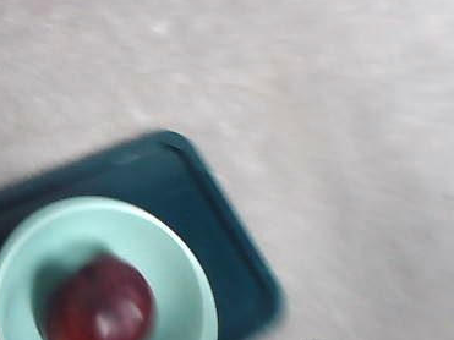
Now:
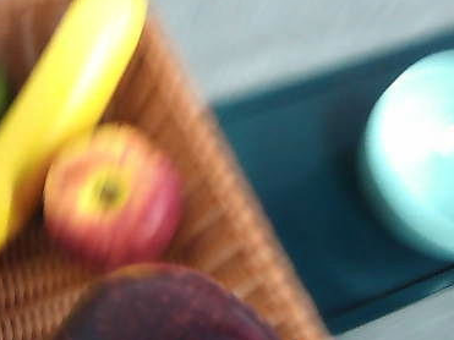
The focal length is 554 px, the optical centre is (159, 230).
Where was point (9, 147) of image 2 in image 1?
out of view
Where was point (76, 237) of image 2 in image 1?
out of view
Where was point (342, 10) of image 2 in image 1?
out of view
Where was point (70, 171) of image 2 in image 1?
out of view
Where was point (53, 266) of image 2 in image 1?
out of view
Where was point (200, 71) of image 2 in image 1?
out of view
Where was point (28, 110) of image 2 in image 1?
out of view
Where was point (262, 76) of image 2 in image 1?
out of view
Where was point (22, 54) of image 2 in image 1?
out of view
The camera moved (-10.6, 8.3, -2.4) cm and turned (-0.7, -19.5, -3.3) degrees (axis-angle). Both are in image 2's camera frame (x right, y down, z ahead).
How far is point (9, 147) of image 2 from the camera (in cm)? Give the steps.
Same point in image 1: out of view, so can't triangulate
Estimated depth ~ 29.0 cm
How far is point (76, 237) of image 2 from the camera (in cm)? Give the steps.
Same point in image 1: out of view, so can't triangulate
Estimated depth ~ 26.1 cm
